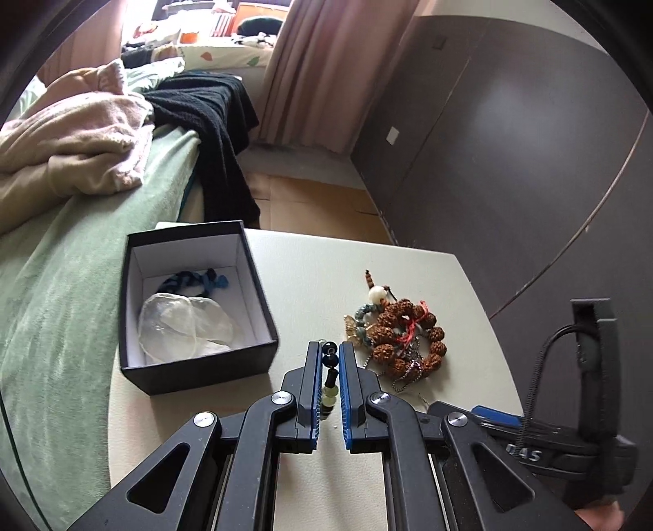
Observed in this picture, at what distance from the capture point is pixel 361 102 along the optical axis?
1180mm

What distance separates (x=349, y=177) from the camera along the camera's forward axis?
138.1 cm

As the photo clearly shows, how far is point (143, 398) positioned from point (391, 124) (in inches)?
55.77

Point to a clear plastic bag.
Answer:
(183, 327)

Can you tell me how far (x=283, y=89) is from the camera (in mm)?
1035

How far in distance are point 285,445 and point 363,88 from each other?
157.0 cm

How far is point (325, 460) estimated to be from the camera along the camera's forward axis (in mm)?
153

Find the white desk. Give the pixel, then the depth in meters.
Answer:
[318,265], 0.272 meters

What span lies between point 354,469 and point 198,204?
640mm

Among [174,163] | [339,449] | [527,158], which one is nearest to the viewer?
[339,449]

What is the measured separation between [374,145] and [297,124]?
0.467 meters

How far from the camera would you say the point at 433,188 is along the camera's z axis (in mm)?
856

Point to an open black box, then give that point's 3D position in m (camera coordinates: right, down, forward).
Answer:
[204,300], at (-0.090, 0.012, 0.165)

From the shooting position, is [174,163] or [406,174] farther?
[406,174]

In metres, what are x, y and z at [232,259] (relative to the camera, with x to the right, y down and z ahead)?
(-0.089, -0.023, 0.221)

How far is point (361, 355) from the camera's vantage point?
22.1 cm

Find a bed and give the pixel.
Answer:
(73, 265)

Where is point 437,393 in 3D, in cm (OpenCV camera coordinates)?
(10.8, 10.9, 21.7)

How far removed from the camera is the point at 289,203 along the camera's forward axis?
105.2 cm

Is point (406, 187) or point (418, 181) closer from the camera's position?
point (418, 181)

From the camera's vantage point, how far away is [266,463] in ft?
0.166
